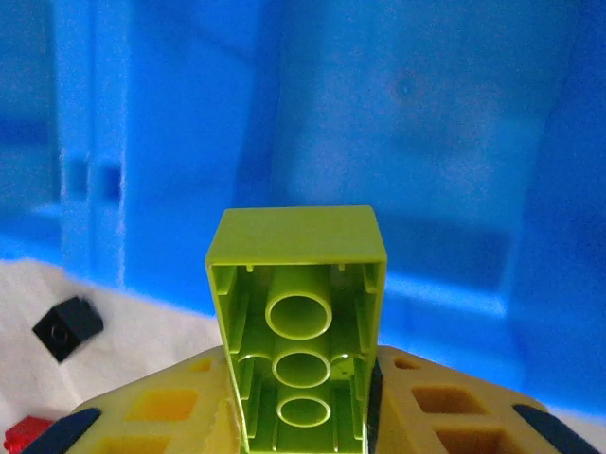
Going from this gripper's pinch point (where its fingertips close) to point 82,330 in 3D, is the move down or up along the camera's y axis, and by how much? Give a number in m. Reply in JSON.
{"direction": "down", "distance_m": 0.034}

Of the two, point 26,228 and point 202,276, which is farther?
point 26,228

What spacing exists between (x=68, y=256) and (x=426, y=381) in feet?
0.34

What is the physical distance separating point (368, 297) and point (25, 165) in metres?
0.25

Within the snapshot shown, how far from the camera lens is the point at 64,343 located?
0.808ft

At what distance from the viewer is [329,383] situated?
0.09 meters

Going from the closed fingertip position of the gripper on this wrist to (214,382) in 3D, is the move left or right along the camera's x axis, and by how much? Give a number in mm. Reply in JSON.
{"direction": "left", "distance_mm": 18}

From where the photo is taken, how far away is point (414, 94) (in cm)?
17.6

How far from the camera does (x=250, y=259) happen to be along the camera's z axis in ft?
0.22

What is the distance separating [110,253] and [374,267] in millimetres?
79

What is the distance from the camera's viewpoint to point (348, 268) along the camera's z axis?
0.261ft

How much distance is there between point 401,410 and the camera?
6.2 cm

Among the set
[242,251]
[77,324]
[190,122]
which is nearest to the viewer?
[242,251]

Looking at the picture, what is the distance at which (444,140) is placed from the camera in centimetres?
17.7

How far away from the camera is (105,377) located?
0.903ft

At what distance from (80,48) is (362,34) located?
0.13 meters

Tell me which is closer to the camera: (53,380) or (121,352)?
(121,352)

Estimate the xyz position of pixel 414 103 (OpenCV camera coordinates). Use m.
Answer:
(0.055, -0.060, 0.177)

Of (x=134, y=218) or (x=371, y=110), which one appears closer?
(x=134, y=218)

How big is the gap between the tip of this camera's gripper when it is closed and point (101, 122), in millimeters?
84

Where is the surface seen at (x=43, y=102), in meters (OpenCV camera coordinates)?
(-0.161, -0.079, 0.232)

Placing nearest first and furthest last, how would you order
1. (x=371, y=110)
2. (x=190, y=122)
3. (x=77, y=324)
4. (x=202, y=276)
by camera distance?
(x=190, y=122) < (x=202, y=276) < (x=371, y=110) < (x=77, y=324)

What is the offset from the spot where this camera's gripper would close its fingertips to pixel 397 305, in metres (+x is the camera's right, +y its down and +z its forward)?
(0.046, 0.002, 0.086)

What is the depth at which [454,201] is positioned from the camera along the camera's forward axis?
18.1 cm

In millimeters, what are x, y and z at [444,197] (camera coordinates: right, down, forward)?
(71, -15, 182)

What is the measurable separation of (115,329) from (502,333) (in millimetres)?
244

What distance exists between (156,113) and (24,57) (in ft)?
0.56
